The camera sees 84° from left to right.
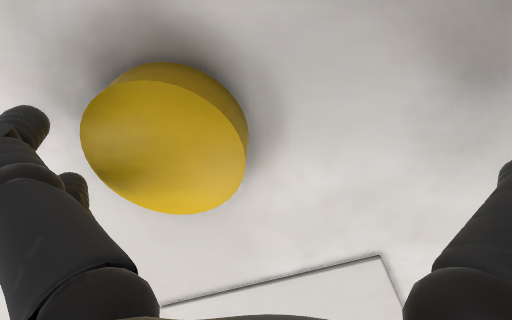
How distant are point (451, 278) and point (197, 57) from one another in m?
0.118

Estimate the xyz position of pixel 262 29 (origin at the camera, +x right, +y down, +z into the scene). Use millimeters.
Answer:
(3, -54, 118)

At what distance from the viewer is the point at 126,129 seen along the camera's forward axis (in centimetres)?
11.9

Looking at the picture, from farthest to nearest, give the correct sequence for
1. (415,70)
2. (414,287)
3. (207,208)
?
1. (207,208)
2. (415,70)
3. (414,287)

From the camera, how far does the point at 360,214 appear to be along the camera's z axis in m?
0.180

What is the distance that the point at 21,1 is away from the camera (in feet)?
0.381

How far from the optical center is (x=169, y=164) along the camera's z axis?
0.419 ft

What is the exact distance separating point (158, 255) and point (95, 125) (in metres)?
0.132

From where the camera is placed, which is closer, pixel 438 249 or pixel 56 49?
pixel 56 49

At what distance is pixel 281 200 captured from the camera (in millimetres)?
176

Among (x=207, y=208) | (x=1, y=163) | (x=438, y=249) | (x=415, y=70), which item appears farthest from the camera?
(x=438, y=249)

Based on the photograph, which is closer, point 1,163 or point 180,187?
point 1,163

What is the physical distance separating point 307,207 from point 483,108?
0.335 ft

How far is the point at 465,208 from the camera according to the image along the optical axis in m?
0.173

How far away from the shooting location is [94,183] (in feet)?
0.576

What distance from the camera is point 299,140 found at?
0.490 feet

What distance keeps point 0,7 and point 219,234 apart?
0.162 meters

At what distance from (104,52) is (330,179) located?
130 millimetres

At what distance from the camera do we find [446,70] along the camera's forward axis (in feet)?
0.407

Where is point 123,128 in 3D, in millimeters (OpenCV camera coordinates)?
(-55, -13, 119)

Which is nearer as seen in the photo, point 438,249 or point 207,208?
point 207,208

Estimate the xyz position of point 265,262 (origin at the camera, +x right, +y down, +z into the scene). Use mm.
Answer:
(7, 78, 217)

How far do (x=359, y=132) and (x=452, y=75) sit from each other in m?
0.045
